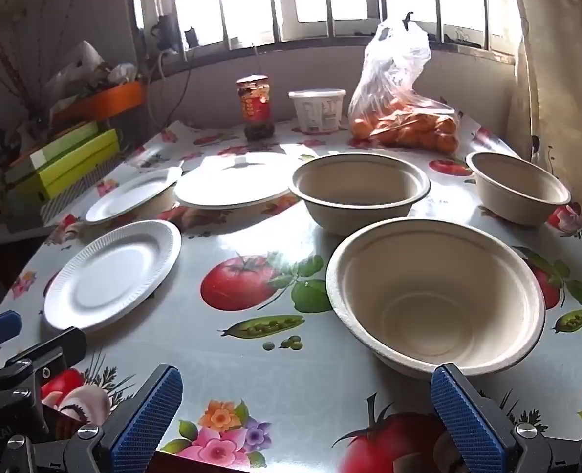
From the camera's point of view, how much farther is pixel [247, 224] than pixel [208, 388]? 157mm
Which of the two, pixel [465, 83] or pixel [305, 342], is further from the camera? pixel [465, 83]
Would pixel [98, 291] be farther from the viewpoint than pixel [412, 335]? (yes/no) yes
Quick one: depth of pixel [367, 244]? 197mm
